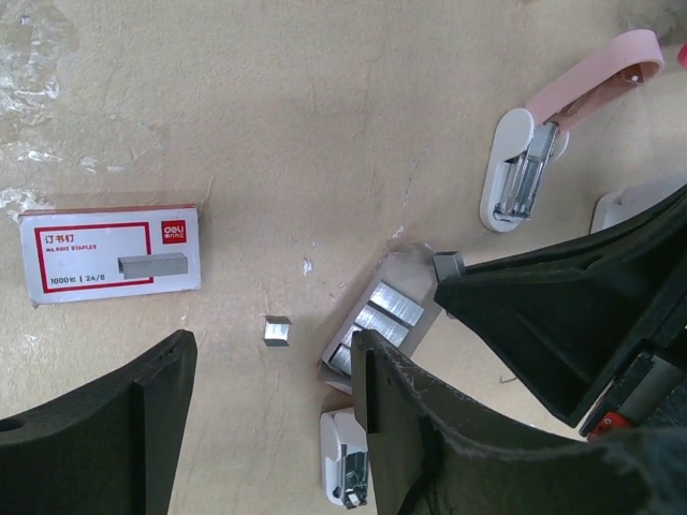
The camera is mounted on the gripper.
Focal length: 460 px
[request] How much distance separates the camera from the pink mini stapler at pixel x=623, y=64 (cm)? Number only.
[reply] 19.1
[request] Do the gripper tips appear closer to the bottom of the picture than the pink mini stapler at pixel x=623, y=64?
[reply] yes
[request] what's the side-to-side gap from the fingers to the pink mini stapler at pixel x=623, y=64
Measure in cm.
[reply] 14.2 right
